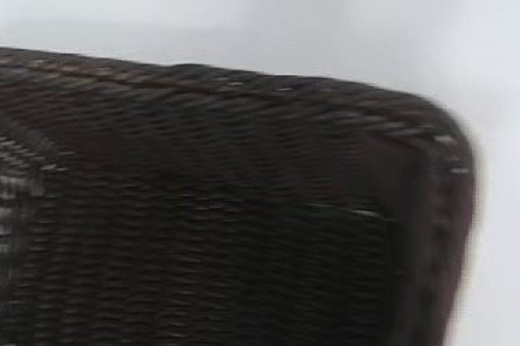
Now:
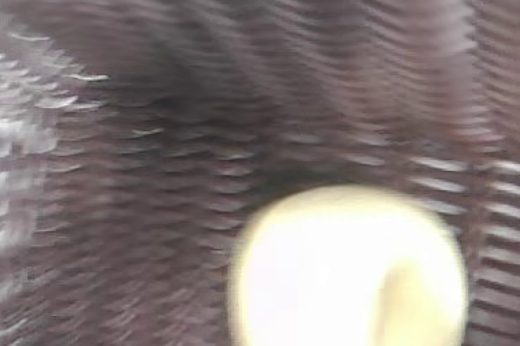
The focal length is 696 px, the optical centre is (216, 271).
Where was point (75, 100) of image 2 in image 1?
[56, 166]
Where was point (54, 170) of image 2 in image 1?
[42, 205]
